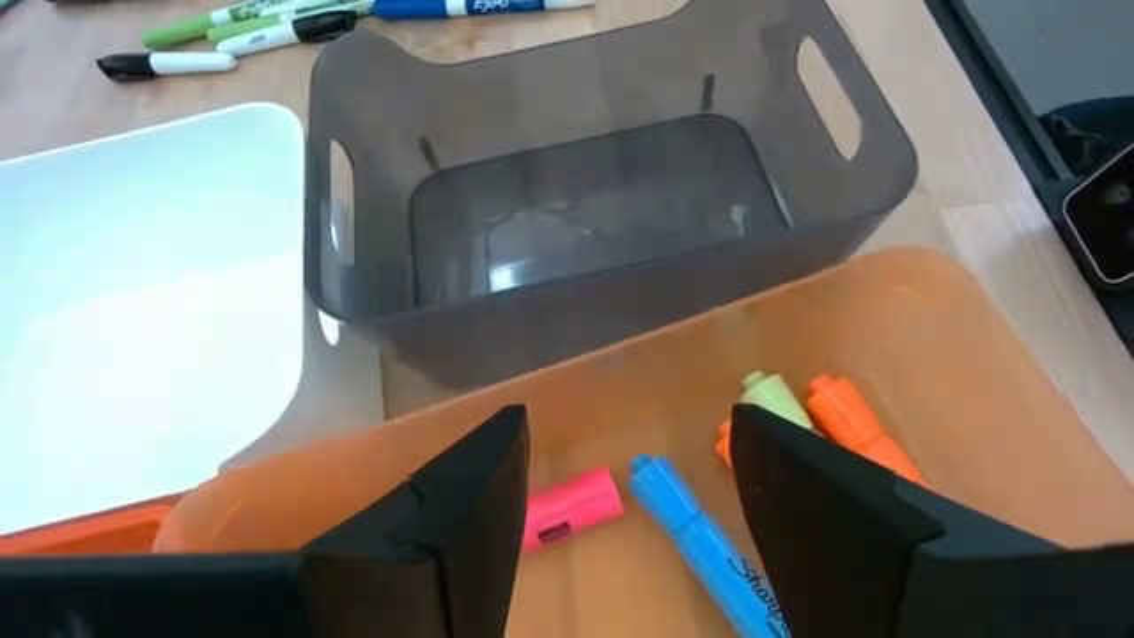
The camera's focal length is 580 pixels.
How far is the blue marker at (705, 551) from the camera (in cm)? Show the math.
Actual size ~ 1.6 cm
Opposite edges: (688, 564), (725, 537)
Apparent size = sqrt((725 - 688)**2 + (564 - 537)**2) = 46 px
Distance = focal length * actual size / apparent size = 580 * 1.6 / 46 = 20.2 cm
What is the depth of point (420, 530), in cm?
6.2
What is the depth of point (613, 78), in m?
0.269
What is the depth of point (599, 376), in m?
0.188
